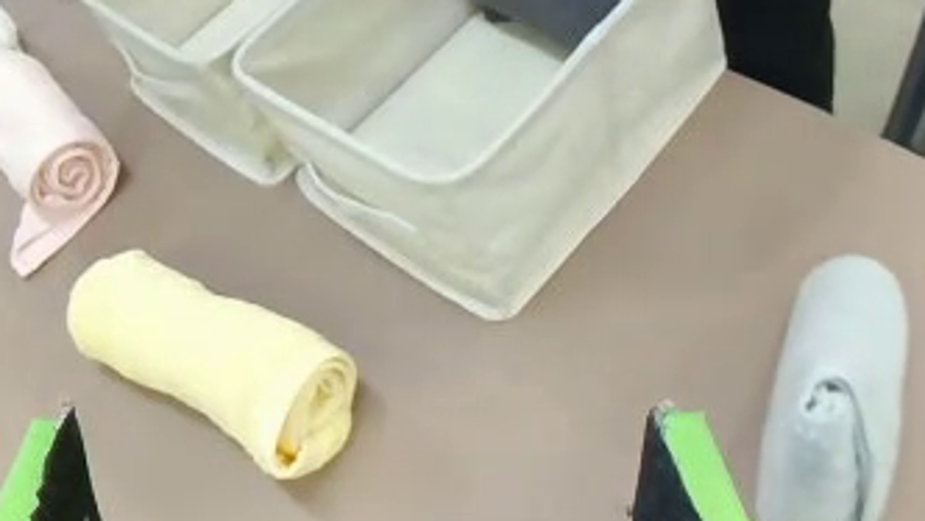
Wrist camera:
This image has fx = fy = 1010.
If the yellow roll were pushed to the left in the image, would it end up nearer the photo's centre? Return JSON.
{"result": "no"}
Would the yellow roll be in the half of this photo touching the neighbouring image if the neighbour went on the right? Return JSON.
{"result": "no"}
